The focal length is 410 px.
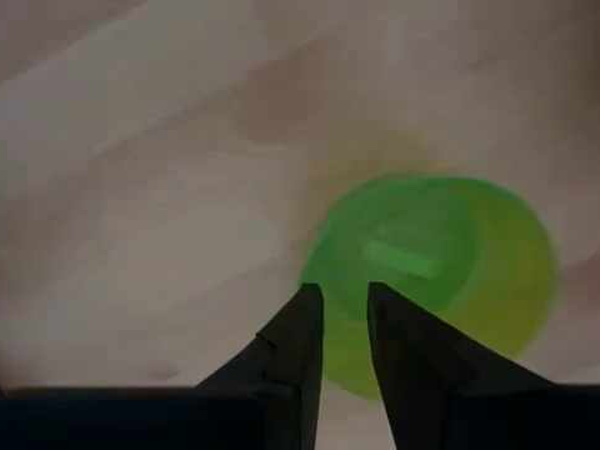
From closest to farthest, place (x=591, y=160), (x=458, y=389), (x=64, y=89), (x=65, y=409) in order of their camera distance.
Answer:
1. (x=65, y=409)
2. (x=458, y=389)
3. (x=64, y=89)
4. (x=591, y=160)

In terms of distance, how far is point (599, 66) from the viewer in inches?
7.44

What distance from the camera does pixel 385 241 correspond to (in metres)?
0.213

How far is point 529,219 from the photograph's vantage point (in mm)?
206

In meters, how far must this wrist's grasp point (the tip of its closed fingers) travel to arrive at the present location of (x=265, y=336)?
0.041

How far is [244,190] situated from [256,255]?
0.119 ft

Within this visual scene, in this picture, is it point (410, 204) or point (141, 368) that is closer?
point (410, 204)

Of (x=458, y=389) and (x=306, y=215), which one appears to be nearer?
(x=458, y=389)

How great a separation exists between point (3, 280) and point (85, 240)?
5.0 cm

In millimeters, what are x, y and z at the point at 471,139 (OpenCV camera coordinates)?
(85, -43, 199)

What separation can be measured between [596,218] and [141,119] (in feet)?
0.804

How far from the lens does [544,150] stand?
0.203 meters

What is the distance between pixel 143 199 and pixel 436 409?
0.570 ft

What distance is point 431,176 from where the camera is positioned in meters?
0.205

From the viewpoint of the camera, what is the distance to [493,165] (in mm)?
205

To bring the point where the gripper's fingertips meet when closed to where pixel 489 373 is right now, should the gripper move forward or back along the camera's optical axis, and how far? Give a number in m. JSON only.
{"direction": "back", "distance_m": 0.050}

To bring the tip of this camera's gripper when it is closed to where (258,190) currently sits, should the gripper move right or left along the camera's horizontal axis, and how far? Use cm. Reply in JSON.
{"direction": "left", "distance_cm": 3.4}

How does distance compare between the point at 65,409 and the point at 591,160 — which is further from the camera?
the point at 591,160

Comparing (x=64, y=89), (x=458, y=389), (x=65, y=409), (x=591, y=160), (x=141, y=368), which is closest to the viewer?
(x=65, y=409)

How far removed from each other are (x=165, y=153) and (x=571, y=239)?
22.5 centimetres

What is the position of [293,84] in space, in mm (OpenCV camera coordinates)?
(-3, -64, 183)

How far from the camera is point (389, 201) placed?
0.206 meters

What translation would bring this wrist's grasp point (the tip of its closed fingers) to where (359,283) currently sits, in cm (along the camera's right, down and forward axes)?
(1.9, 1.2, 11.1)

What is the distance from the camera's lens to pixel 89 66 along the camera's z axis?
175 millimetres

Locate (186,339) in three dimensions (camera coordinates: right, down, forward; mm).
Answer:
(-65, 65, 232)

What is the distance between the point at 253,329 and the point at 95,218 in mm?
102

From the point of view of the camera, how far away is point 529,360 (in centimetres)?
25.9
